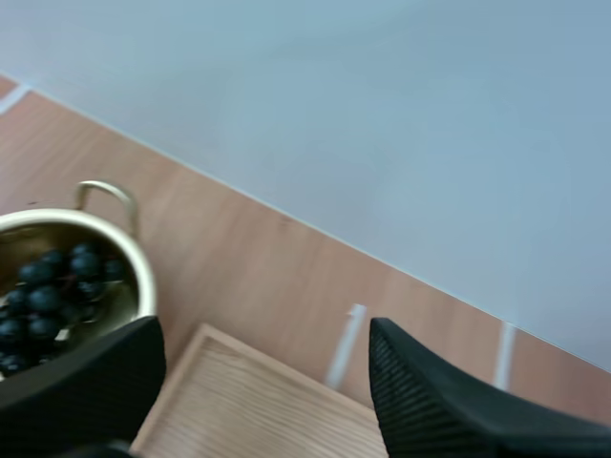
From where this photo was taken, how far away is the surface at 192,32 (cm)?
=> I'd estimate 26 centimetres.
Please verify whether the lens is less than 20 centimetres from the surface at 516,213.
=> No
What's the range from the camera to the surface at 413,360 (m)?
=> The surface at 413,360 sits about 0.08 metres away.
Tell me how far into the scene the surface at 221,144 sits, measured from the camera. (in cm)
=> About 36 centimetres.
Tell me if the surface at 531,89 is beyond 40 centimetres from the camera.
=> No
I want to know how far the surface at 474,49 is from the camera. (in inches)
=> About 8 inches.
